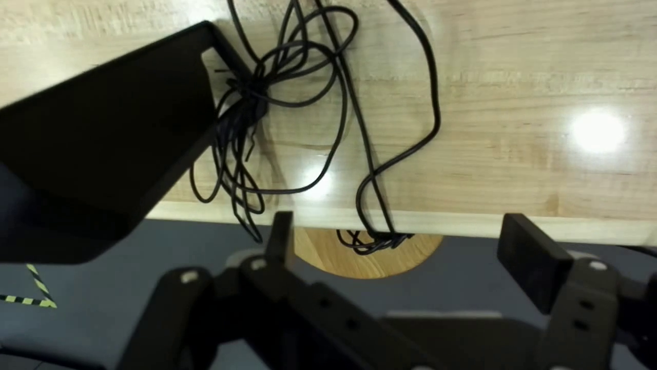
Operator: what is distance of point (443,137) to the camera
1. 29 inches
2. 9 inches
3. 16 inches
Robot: 2
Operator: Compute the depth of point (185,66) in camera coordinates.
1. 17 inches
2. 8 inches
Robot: 2
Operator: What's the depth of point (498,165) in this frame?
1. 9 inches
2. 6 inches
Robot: 1
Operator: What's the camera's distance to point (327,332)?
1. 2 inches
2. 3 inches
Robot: 2
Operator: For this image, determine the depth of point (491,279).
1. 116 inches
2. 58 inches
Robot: 2
